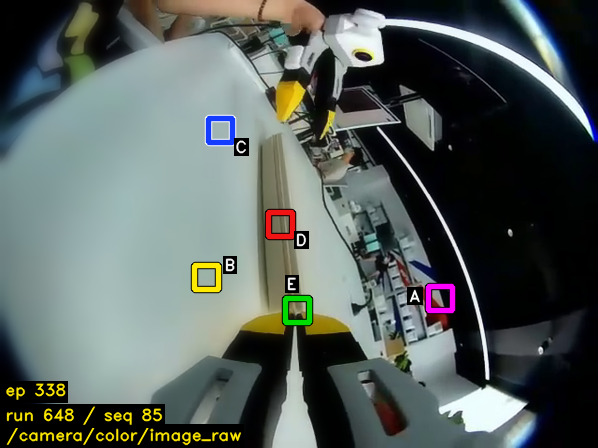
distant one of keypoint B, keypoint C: keypoint C
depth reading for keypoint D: 17.6 centimetres
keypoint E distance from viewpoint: 13.4 centimetres
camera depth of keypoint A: 364.7 centimetres
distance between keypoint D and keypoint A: 530.5 centimetres
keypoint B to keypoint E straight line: 7.1 centimetres
